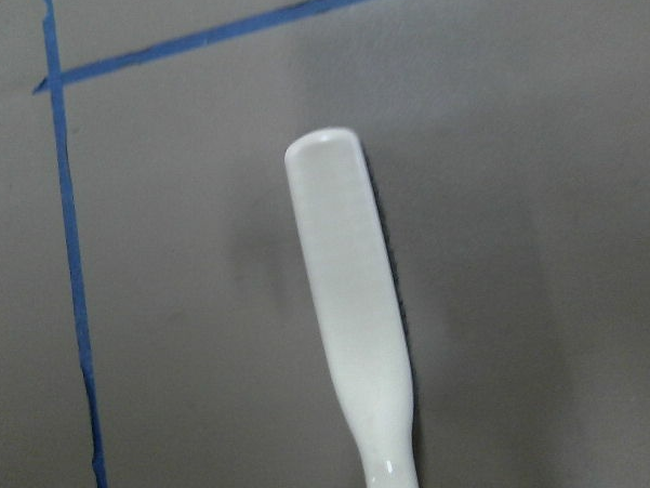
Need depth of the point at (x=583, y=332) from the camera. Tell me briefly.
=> Roughly 27 cm from the viewpoint.
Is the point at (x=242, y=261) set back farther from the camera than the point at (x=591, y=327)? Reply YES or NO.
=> YES.
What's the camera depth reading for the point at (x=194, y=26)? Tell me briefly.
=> 32 cm from the camera.
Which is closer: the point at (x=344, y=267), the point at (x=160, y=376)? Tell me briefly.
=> It looks like the point at (x=344, y=267) is nearer.
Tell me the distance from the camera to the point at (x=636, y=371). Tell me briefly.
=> That's 26 cm.
